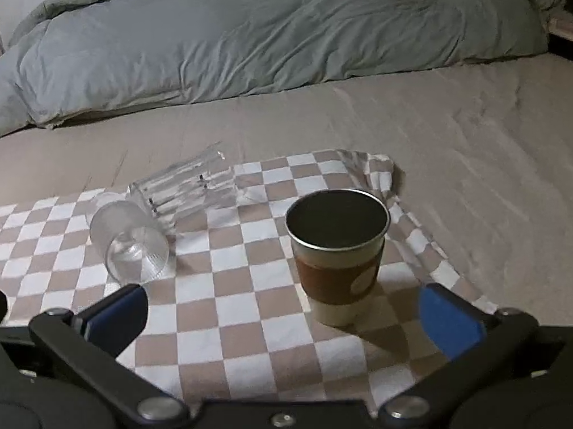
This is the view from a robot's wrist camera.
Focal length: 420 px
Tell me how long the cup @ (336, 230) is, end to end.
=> Estimated 11.0 centimeters.
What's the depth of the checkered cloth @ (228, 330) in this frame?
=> The depth is 36.2 centimeters.
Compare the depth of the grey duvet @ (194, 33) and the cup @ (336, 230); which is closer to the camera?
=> The cup, by the look of it.
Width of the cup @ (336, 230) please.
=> It's about 6.9 centimeters across.
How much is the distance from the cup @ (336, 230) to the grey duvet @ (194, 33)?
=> Looks like 93.9 centimeters.
